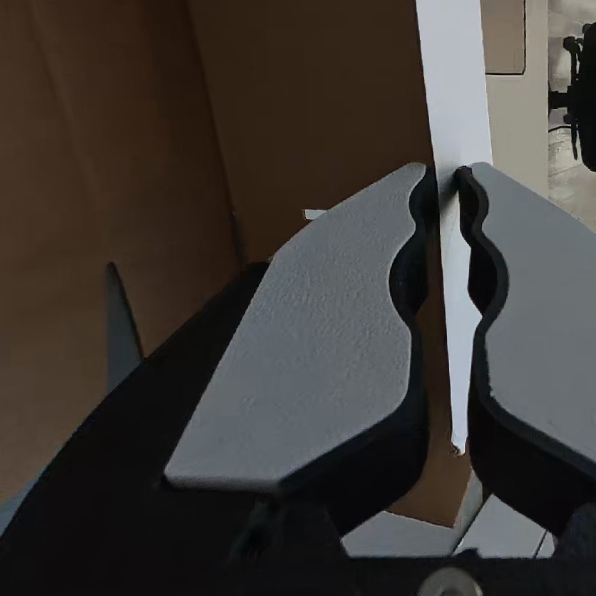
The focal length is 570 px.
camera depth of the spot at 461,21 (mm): 126
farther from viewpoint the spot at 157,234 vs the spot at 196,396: spot at 157,234
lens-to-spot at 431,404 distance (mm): 159
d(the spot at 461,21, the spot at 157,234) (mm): 121
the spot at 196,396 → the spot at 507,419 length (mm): 39
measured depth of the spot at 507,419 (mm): 69
